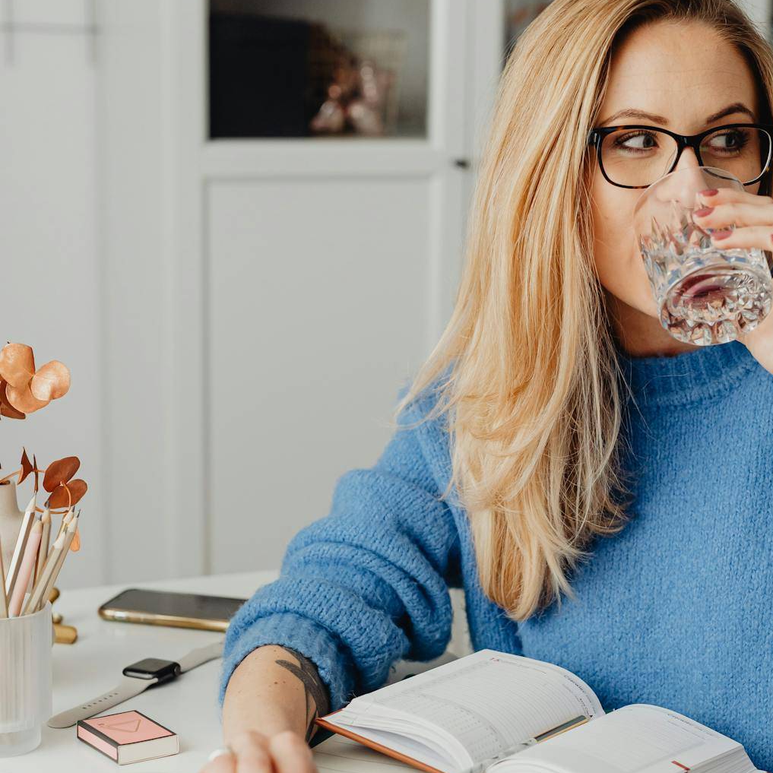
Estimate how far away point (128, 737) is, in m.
1.231
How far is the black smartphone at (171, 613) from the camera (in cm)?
158.3
